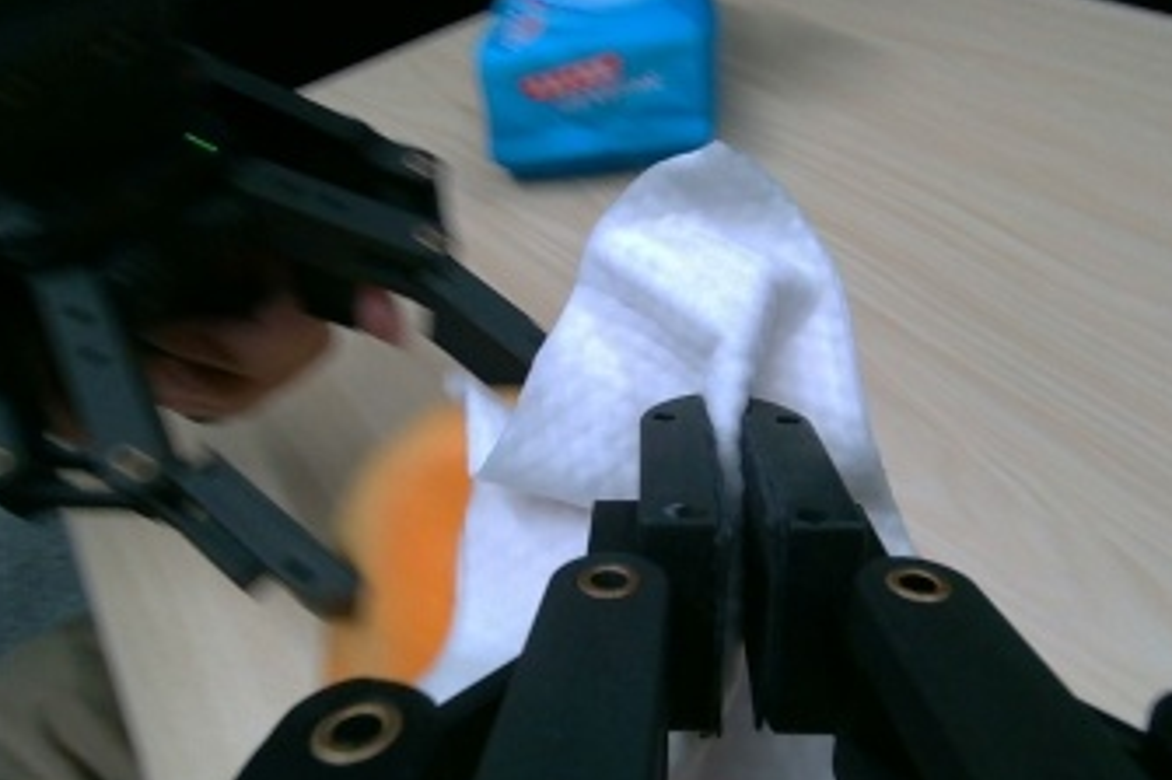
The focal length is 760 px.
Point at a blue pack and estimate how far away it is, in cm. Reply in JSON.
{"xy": [596, 57], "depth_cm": 35.1}
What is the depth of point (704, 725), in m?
0.076
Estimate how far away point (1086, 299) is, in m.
0.295
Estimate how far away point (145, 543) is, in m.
0.268
